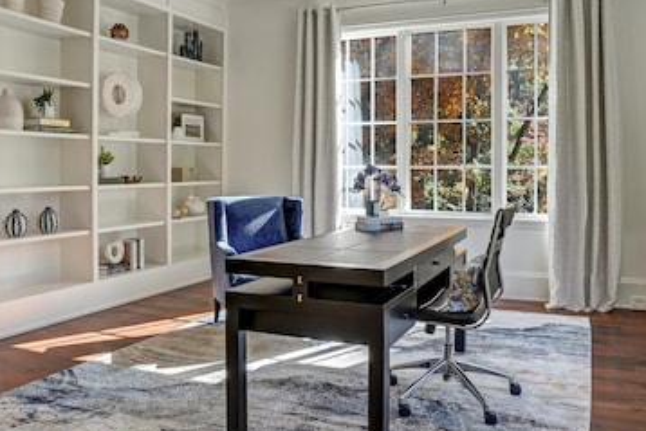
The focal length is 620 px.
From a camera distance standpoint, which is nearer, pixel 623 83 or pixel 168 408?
pixel 168 408

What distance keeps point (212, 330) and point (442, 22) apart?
315 centimetres

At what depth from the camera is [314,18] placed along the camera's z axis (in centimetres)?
557

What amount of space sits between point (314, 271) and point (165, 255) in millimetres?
3466

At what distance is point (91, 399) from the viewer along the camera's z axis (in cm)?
300

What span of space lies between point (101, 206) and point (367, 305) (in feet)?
12.3

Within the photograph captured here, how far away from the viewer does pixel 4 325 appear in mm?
4178

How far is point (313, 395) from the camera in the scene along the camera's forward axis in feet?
9.80

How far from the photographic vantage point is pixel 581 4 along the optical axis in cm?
452

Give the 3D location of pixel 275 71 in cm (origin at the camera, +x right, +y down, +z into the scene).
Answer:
(-45, -140, 593)

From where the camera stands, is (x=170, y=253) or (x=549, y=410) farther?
(x=170, y=253)

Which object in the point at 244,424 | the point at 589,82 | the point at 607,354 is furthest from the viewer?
the point at 589,82

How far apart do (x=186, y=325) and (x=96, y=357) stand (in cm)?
79

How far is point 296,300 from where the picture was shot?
239 centimetres

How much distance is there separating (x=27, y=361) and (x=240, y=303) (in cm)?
181

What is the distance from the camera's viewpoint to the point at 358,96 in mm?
5655

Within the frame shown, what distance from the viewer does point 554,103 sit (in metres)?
4.66

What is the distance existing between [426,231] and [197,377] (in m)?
1.46

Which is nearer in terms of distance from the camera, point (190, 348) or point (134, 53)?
point (190, 348)

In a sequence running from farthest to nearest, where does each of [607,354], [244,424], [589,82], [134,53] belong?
[134,53]
[589,82]
[607,354]
[244,424]

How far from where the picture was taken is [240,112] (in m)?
6.12

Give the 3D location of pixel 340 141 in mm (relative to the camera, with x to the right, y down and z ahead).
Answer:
(163, -680, 5602)

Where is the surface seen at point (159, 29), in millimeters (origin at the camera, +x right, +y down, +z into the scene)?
(-1435, -1649, 5469)
